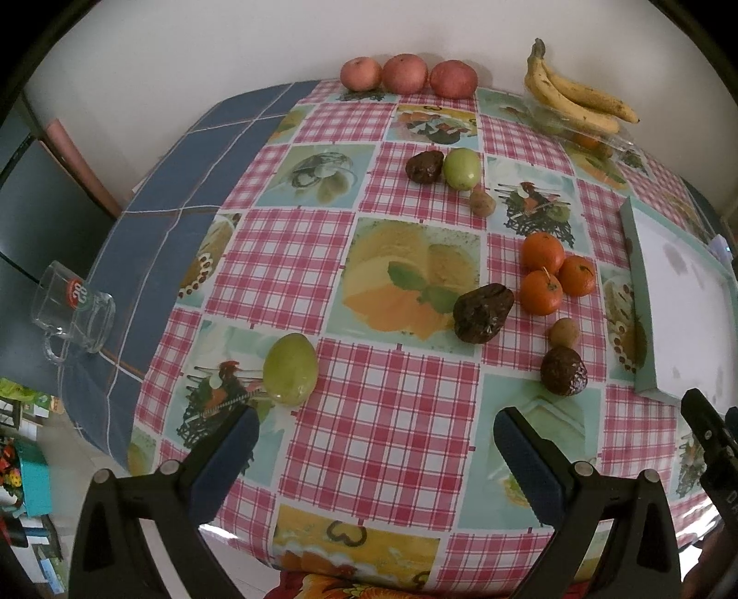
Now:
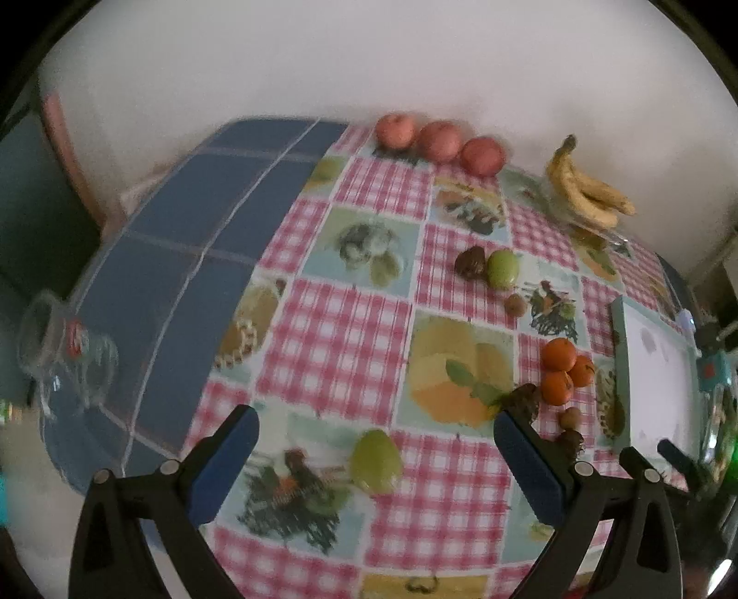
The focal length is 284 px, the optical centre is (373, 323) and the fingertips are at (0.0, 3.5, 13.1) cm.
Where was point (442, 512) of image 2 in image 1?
[375, 439]
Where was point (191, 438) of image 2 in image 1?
[154, 361]
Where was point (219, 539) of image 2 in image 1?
[163, 454]
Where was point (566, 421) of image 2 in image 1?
[556, 336]
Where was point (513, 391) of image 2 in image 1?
[471, 291]
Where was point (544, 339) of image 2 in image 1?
[524, 240]
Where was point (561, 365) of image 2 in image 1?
[540, 262]
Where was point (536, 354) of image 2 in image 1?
[513, 256]
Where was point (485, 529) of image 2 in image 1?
[436, 472]
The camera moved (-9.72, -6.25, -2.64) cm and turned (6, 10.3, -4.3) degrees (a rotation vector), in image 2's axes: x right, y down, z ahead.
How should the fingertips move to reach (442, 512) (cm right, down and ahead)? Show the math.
Same point in image 1: (375, 439)
Lens distortion: too large to triangulate
Depth: about 19.9 cm
Right of the camera: about 5.9 cm
Down from the camera: about 16.1 cm
From the fingertips = (right, down, depth) - fingertips = (5.9, 16.1, 19.9) - (0.0, 3.5, 13.1) = (5.9, 12.6, 6.8) cm
If I closed now, would that point be between the fingertips? no
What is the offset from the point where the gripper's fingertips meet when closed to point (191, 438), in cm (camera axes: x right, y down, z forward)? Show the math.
Same point in image 1: (154, 361)
Lens distortion: too large to triangulate
Depth: about 20.1 cm
Right of the camera: about -16.4 cm
Down from the camera: about 10.3 cm
From the fingertips = (right, down, depth) - fingertips = (-16.4, 10.3, 20.1) - (0.0, 3.5, 13.1) = (-16.4, 6.8, 7.0) cm
If I closed now, would that point be between the fingertips? no
